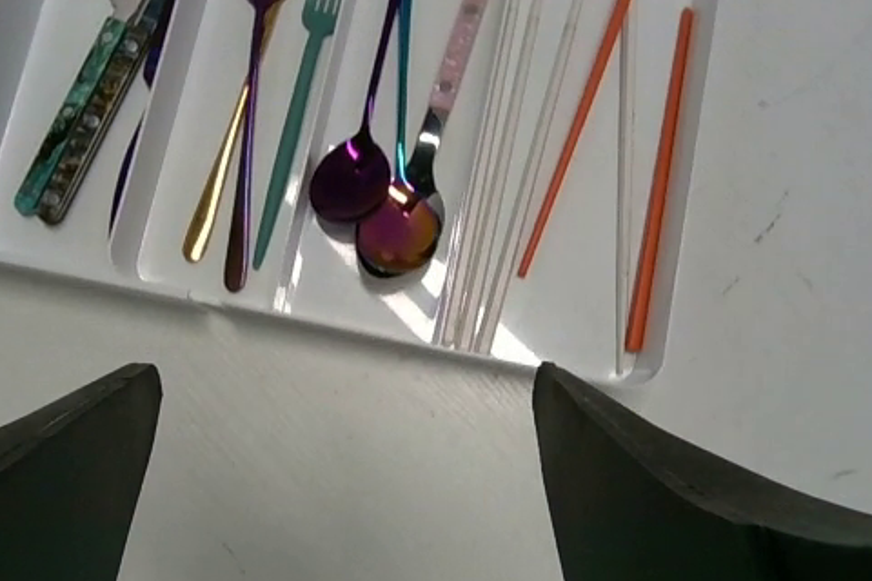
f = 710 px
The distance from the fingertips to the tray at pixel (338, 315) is 214 mm.
